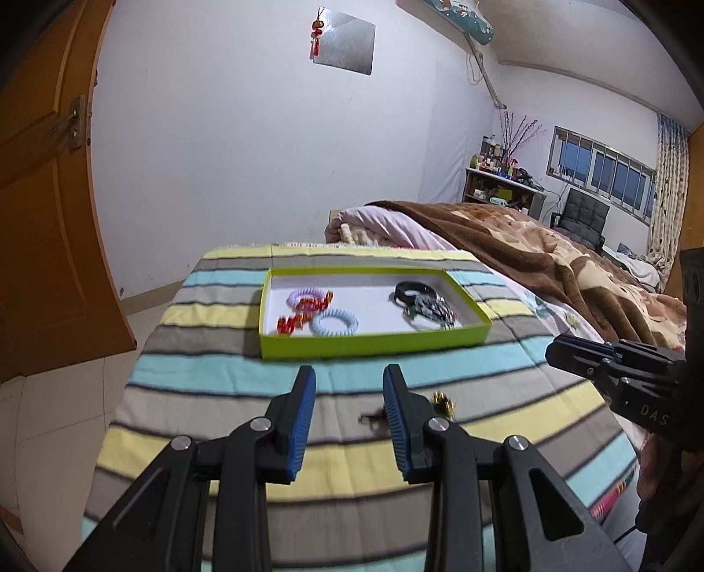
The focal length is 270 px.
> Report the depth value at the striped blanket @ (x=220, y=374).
Around 0.248m.
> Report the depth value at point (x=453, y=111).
Around 1.705m.
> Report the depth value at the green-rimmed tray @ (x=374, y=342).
Around 0.285m.
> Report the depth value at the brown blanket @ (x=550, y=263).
Around 0.687m.
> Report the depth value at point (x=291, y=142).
Around 1.189m.
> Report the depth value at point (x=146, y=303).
Around 1.085m.
